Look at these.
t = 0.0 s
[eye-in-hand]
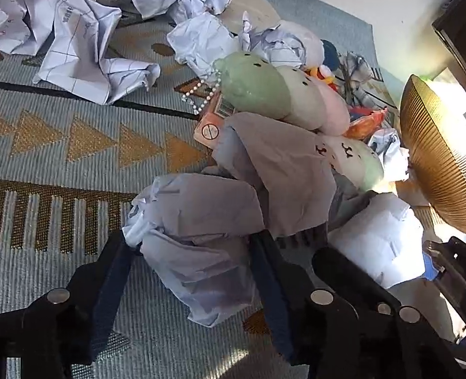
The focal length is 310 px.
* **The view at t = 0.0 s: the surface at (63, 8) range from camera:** 12.3 cm.
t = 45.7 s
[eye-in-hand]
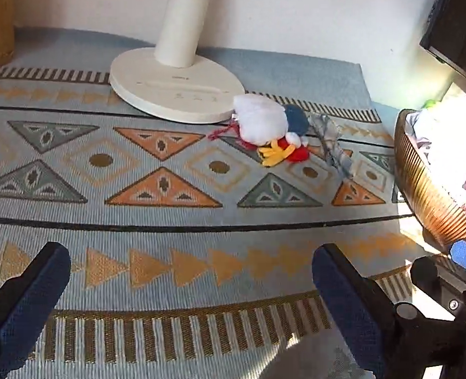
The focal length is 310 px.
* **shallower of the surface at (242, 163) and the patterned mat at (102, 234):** The patterned mat at (102, 234).
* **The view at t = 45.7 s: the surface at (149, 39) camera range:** 37.5 cm.
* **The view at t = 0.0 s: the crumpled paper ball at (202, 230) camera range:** 10.8 cm.
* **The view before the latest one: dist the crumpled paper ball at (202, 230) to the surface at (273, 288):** 3.2 cm.
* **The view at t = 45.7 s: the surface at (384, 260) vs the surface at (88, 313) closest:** The surface at (88, 313).
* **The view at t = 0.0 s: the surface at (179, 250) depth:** 10.5 cm.
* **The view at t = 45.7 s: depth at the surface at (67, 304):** 14.1 cm.
